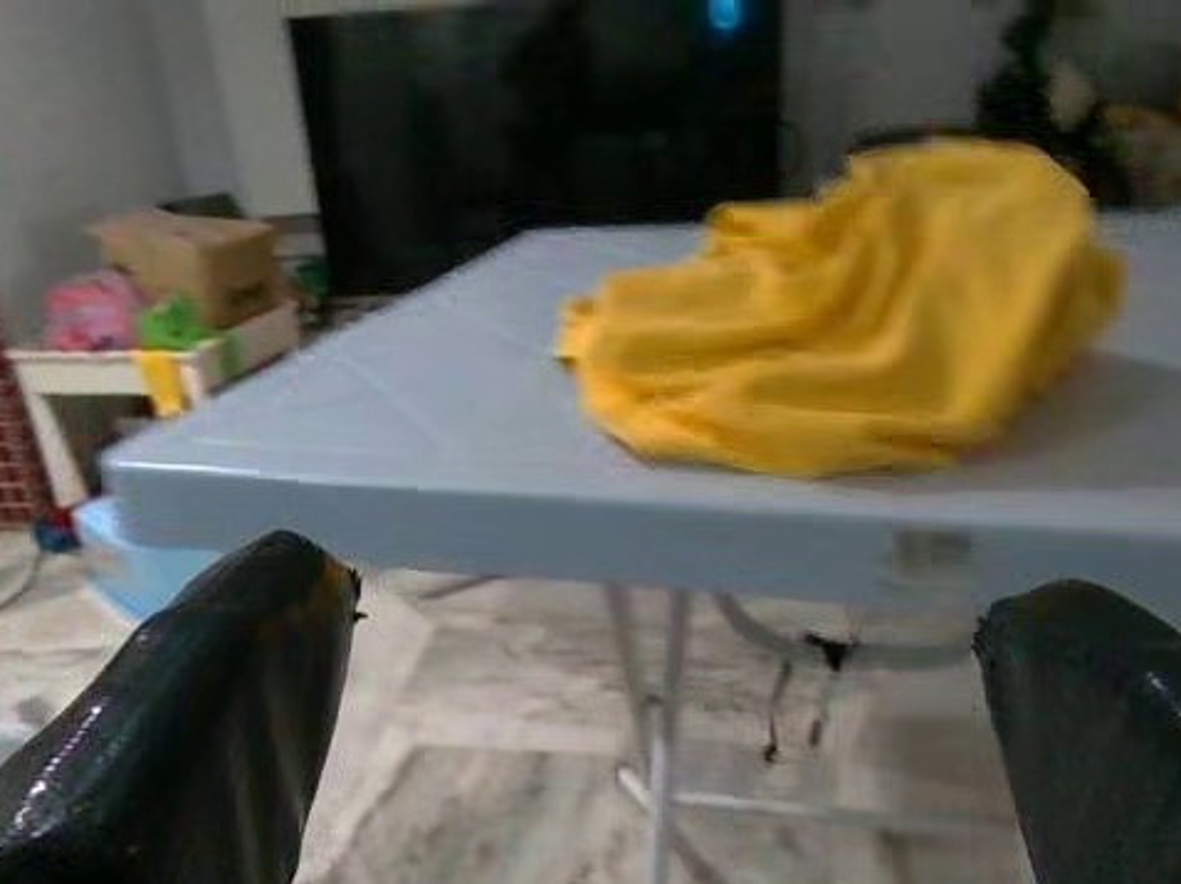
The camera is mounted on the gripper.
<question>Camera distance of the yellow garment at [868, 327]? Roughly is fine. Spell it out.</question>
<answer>seventeen inches</answer>
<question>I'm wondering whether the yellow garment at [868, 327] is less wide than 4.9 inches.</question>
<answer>no</answer>
